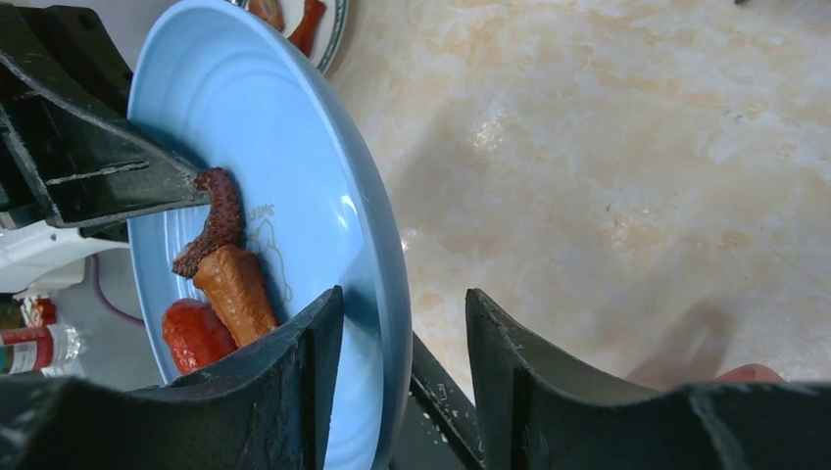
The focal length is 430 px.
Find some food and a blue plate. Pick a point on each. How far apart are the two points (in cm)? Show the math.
Food: pixel (229, 279), depth ≈ 16.9 cm
Blue plate: pixel (234, 102), depth ≈ 17.2 cm
Offset across the image ≈ 7.2 cm
Depth offset = 17.2 - 16.9 = 0.3 cm
Straight-line distance = sqrt(offset across the image^2 + depth offset^2) = sqrt(7.2^2 + 0.3^2) = 7.2 cm
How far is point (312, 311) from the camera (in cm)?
11.6
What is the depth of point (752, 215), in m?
0.247
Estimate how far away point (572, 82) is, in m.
0.300
